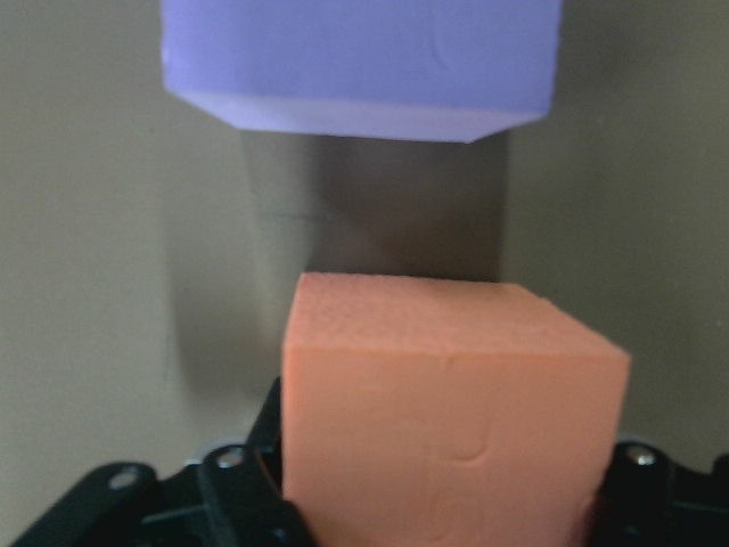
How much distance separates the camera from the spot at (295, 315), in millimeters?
107
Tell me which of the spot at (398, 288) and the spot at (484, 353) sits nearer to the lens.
spot at (484, 353)
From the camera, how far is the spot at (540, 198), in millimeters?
147
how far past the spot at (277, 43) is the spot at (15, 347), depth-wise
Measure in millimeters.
65
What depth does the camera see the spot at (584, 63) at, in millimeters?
142
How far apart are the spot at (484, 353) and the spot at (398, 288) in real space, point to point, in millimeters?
46
